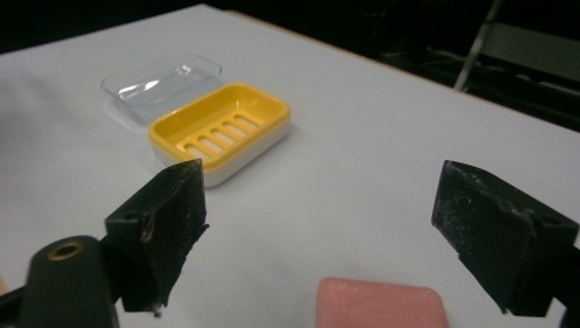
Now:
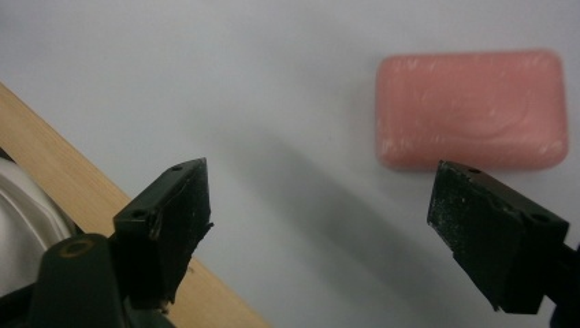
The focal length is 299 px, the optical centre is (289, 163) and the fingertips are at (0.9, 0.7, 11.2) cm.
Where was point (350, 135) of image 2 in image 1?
out of view
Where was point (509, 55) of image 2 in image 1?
[407, 288]
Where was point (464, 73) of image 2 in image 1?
[378, 297]
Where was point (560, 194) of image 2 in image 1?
out of view
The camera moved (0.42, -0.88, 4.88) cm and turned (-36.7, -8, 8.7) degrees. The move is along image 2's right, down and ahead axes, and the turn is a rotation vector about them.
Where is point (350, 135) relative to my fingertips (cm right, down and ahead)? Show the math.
Match in image 1: out of view, so can't triangulate
Depth ≈ 16.7 cm
Right of the camera = (x − centre x) × depth / focal length = (350 − 289) × 16.7 / 299 = 3.4 cm
Down from the camera = (y − centre y) × depth / focal length = (135 − 163) × 16.7 / 299 = -1.6 cm
From the fingertips = (right, down, depth) − fingertips = (3.4, -1.6, 16.7) − (0.9, 0.7, 11.2) = (2.5, -2.3, 5.5) cm
Is that point where the fingertips would close? no
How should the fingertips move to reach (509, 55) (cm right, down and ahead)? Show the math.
Match in image 1: (407, 288)
Lens distortion: small
Without the rotation = (407, 288) rotated by (36.7, 8, -8.7) degrees = (458, 67)
Shift in x = 458 − 509 = -51 px
Pixels from centre = 458 − 289 = 169 px
Depth = (focal length × move right − pixels from centre × move ahead) / shift = (299 × 0.42 − 169 × 4.88) / (-51) = (125.58 − 824.72) / (-51) = -699.14 / (-51) = 13.7 cm
Right of the camera = (x − centre x) × depth / focal length = (509 − 289) × 13.7 / 299 = 10.1 cm
Down from the camera = (y − centre y) × depth / focal length = (55 − 163) × 13.7 / 299 = -4.9 cm
From the fingertips = (right, down, depth) − fingertips = (10.1, -4.9, 13.7) − (0.9, 0.7, 11.2) = (9.2, -5.6, 2.5) cm
Is that point where the fingertips would close? no
